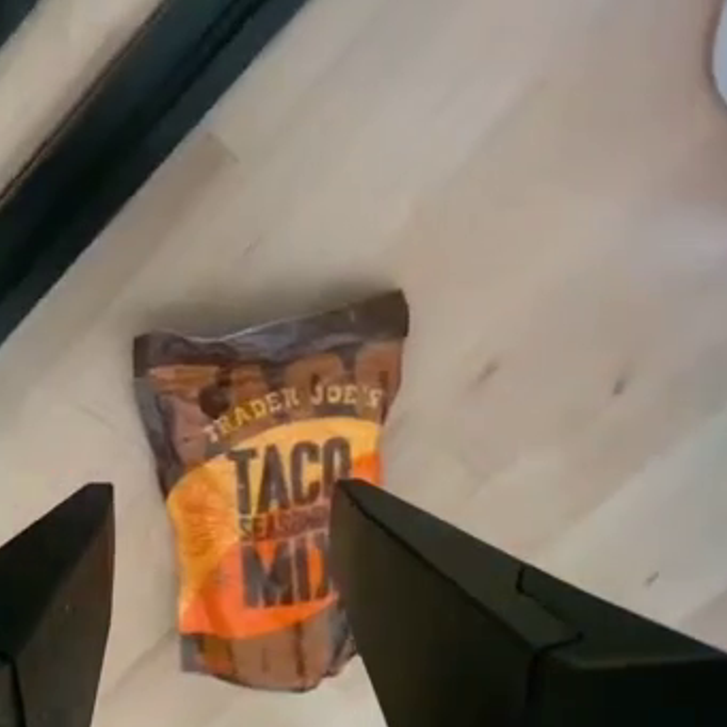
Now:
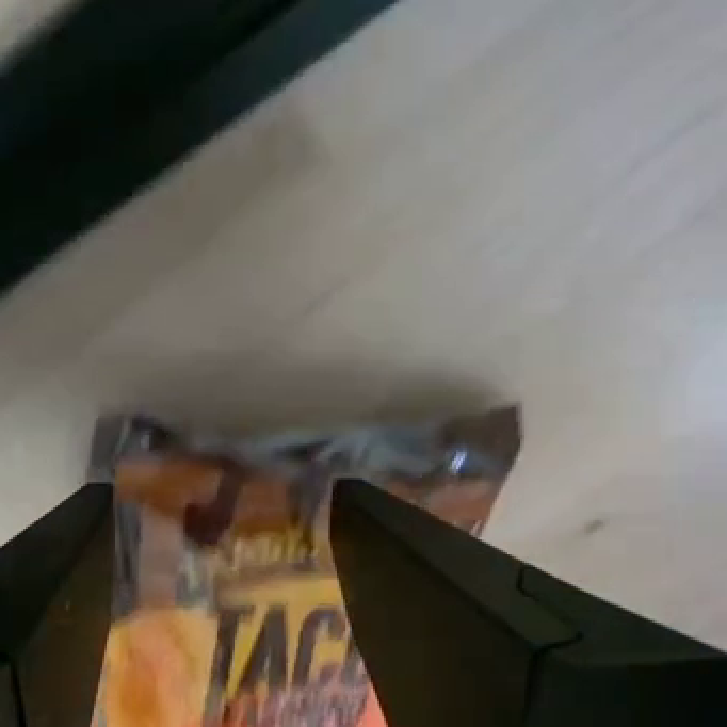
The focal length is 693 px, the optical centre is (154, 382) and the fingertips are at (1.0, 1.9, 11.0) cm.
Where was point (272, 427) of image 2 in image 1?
[246, 327]
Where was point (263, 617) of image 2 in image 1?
[264, 454]
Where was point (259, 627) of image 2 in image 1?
[263, 462]
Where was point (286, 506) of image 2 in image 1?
[264, 379]
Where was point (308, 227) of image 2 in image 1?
[236, 198]
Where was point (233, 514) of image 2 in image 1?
[230, 393]
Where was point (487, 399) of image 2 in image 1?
[383, 287]
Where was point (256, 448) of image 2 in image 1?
[238, 342]
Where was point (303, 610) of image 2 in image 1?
[289, 444]
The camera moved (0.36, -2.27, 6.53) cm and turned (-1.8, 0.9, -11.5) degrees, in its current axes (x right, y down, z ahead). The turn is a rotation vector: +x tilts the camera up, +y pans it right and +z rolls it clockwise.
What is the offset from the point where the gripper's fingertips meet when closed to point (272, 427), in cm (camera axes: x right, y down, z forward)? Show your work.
Same point in image 1: (246, 327)
Lens distortion: small
Without the rotation = (246, 327) rotated by (1.8, -0.9, 11.5) degrees = (247, 324)
Disparity in y = 324 − 427 = -103 px
Pixels from centre = 324 − 382 = -58 px
Depth = (focal length × move down − pixels from centre × move ahead) ÷ disparity = (693 × (-2.27) − (-58) × 6.53) ÷ (-103) = (-1573.11 − (-378.74)) ÷ (-103) = -1194.37 ÷ (-103) = 11.6 cm
Right of the camera = (x − centre x) × depth ÷ focal length = (272 − 154) × 11.6 ÷ 693 = 2.0 cm
Down from the camera = (y − centre y) × depth ÷ focal length = (427 − 382) × 11.6 ÷ 693 = 0.8 cm
Offset = (right, down, depth) − fingertips = (2.0, 0.8, 11.6) − (1.0, 1.9, 11.0) = (1.0, -1.1, 0.6) cm
If I closed now, would that point be between the fingertips? maybe
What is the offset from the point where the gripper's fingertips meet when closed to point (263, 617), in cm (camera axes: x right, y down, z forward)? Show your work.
Same point in image 1: (264, 454)
Lens distortion: small
Without the rotation = (264, 454) rotated by (1.8, -0.9, 11.5) degrees = (238, 451)
Disparity in y = 451 − 617 = -166 px
Pixels from centre = 451 − 382 = 69 px
Depth = (focal length × move down − pixels from centre × move ahead) ÷ disparity = (693 × (-2.27) − 69 × 6.53) ÷ (-166) = (-1573.11 − 450.57) ÷ (-166) = -2023.68 ÷ (-166) = 12.2 cm
Right of the camera = (x − centre x) × depth ÷ focal length = (263 − 154) × 12.2 ÷ 693 = 1.9 cm
Down from the camera = (y − centre y) × depth ÷ focal length = (617 − 382) × 12.2 ÷ 693 = 4.1 cm
Offset = (right, down, depth) − fingertips = (1.9, 4.1, 12.2) − (1.0, 1.9, 11.0) = (0.9, 2.2, 1.2) cm
If I closed now, would that point be between the fingertips? no
